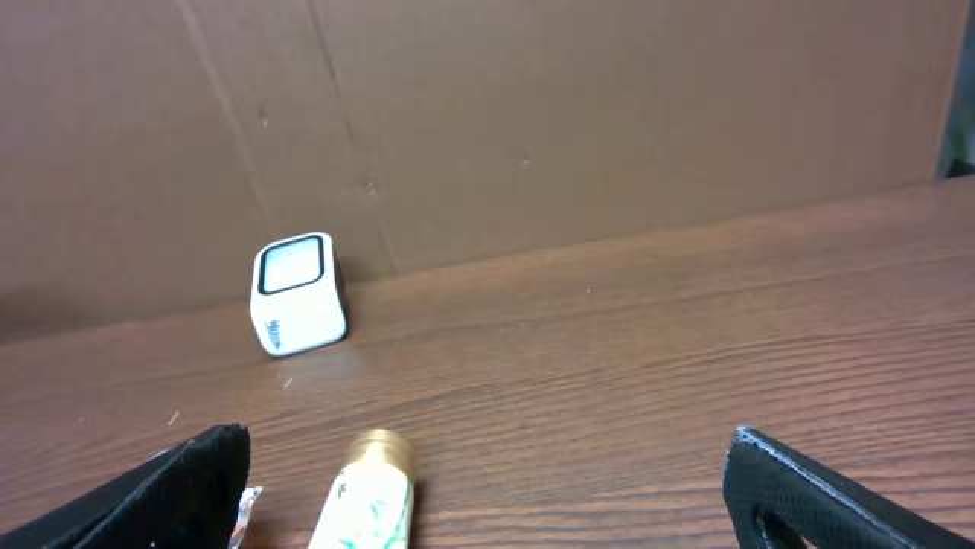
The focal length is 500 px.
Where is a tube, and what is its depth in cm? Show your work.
Position in the image: (367, 511)
Edge pixels: (333, 487), (413, 498)
Size in pixels = sqrt((413 - 333)^2 + (498 - 487)^2) = 81 px
Actual size: about 4.7 cm
Distance from the camera = focal length * actual size / size in pixels = 500 * 4.7 / 81 = 29.0 cm
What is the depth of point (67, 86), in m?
0.585
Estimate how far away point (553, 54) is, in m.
0.550
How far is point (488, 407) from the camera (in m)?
0.390
